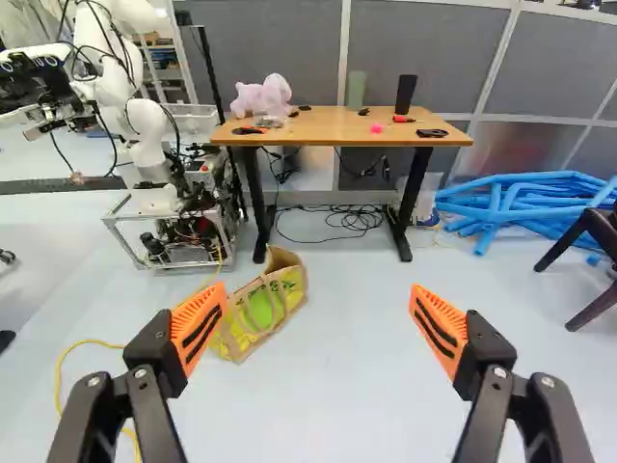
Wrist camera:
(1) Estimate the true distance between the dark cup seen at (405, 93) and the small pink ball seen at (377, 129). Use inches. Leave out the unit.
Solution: 15
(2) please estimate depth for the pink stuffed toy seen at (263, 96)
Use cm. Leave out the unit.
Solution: 107
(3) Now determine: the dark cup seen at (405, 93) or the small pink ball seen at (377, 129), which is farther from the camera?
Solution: dark cup
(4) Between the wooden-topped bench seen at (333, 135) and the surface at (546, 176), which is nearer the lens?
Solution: wooden-topped bench seen at (333, 135)
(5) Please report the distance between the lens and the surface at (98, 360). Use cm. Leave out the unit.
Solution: 94
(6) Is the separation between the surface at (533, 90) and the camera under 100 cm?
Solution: no
